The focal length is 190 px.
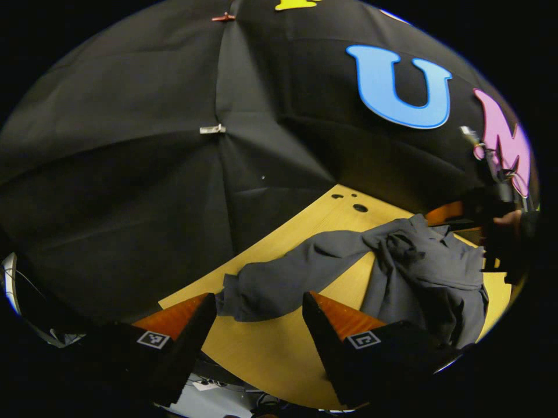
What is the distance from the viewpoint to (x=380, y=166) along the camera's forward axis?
0.569 m

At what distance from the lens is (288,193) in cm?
80.7

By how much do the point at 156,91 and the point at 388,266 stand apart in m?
0.811

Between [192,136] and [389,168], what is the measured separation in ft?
2.227

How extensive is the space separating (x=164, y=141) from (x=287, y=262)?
1.746ft

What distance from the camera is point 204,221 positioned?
68.9 cm

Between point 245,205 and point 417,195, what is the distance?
0.681 m

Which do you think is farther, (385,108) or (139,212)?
(139,212)

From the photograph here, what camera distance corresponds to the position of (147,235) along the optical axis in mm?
532

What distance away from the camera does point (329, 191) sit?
708mm

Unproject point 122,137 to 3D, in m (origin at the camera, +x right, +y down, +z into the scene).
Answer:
(-0.444, -0.246, 0.358)

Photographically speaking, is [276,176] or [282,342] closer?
[282,342]

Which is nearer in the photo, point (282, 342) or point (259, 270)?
point (282, 342)

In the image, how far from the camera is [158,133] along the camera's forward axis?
17.43 inches

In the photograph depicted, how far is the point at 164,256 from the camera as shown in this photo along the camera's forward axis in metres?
0.599

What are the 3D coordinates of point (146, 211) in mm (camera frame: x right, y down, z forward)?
(-442, 5, 508)

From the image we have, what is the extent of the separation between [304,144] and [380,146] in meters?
0.306

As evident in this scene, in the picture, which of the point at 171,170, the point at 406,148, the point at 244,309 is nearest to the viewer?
the point at 244,309

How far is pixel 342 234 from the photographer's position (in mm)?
418

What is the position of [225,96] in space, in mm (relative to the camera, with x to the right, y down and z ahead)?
(-177, -464, 532)

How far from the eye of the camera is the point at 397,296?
0.259 meters

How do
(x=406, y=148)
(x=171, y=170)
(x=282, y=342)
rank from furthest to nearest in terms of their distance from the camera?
(x=171, y=170) → (x=406, y=148) → (x=282, y=342)

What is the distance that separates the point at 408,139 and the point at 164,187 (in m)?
0.803
